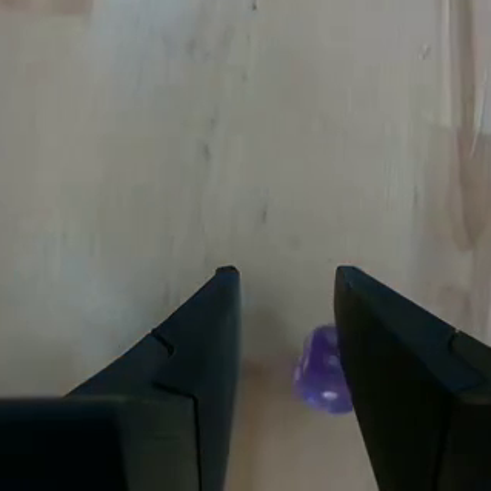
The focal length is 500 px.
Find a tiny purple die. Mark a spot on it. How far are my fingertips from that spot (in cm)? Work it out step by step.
Where the fingertips would meet: at (300, 296), depth ≈ 10.9 cm
Tiny purple die: at (320, 382), depth ≈ 11.1 cm
Forward = object depth − fingertip depth = 11.1 − 10.9 = 0.2 cm
Right of the fingertips ≈ 0.5 cm
Down from the fingertips ≈ 1.9 cm
Distance = √(forward² + right² + down²) = √(0.2² + 0.5² + 1.9²) = 2.0 cm
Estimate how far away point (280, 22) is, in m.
0.14
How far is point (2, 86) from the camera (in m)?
0.12
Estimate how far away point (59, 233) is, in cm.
11.9
